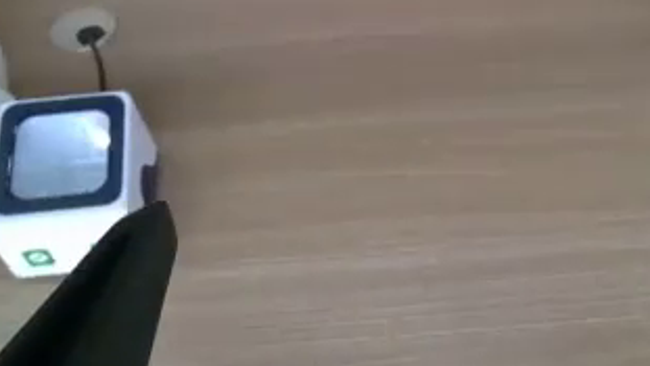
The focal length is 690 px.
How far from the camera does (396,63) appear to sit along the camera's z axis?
1.927ft

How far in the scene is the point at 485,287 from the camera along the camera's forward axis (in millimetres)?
459

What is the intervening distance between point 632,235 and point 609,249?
23 millimetres

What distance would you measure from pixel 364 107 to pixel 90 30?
0.253 meters

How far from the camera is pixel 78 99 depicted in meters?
0.504

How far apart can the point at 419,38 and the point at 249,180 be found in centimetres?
20.5

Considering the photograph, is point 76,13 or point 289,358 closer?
point 289,358

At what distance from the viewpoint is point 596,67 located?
1.886 ft

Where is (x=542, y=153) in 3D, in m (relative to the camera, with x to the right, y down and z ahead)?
(0.170, -0.023, 0.521)

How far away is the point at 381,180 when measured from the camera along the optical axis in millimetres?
511

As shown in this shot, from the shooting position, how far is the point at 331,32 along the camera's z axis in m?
0.614

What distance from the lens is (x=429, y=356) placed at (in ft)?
1.419

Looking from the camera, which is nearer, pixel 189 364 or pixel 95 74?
pixel 189 364

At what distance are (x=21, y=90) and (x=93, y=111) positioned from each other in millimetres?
119

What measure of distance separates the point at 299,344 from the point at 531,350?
0.506 ft

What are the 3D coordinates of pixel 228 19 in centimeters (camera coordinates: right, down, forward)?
(-8.2, -14.2, 62.7)

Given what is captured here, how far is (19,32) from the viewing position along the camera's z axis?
0.628m

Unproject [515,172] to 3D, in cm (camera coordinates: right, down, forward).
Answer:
(14.6, -0.8, 51.2)

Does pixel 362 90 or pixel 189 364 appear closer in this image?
pixel 189 364

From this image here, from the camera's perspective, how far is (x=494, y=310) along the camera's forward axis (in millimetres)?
450

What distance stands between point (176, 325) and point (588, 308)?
0.278m
